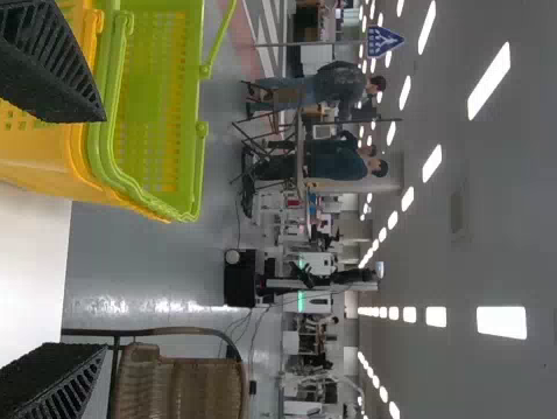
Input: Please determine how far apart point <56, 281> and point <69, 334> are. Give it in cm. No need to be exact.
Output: 103 cm
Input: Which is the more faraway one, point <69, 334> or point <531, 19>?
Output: Point <531, 19>
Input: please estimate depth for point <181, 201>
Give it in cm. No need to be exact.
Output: 61 cm
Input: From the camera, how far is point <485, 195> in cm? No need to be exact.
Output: 480 cm
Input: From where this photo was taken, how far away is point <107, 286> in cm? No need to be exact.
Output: 224 cm
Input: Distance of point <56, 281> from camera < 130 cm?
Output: Yes
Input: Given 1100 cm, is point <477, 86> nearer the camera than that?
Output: Yes
